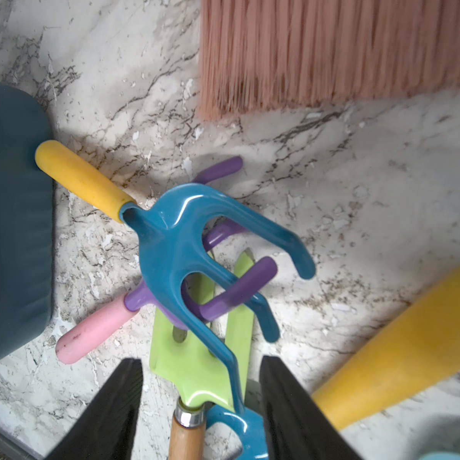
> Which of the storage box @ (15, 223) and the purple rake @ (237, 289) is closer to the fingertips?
The purple rake
